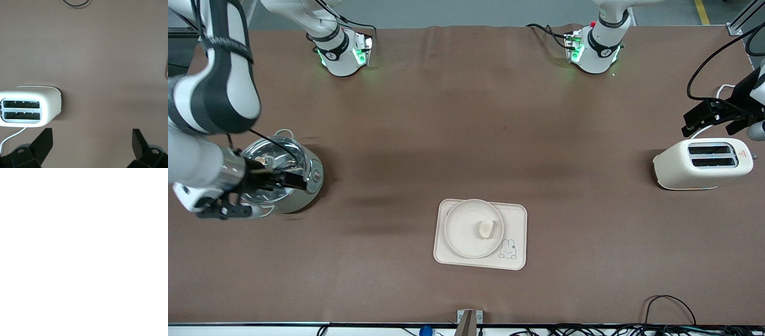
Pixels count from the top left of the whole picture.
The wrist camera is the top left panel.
- gripper advance to level with the cream toaster at pixel (x=24, y=109): 13.0 inches
- lateral gap to the cream toaster at pixel (x=24, y=109): 10.7 inches left
